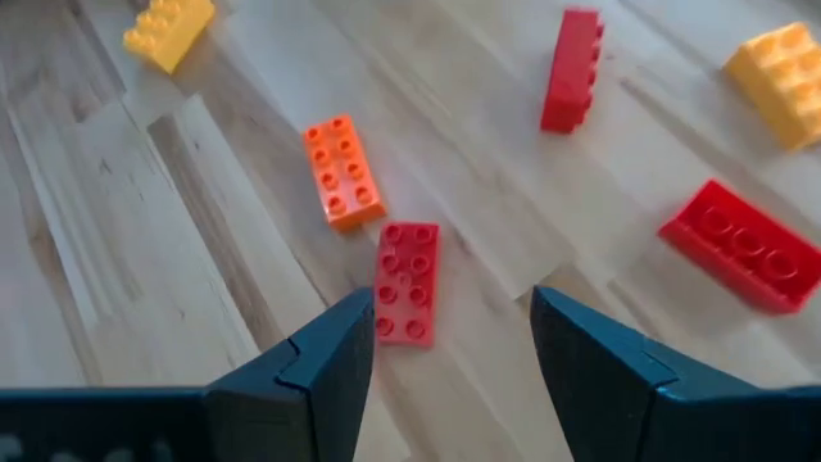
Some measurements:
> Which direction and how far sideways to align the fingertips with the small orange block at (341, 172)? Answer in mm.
left: 55 mm
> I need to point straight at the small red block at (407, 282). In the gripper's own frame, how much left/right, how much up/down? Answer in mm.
left: 16 mm / down: 45 mm
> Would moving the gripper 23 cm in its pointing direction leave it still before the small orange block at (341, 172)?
no
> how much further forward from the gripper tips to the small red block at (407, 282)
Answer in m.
0.098 m
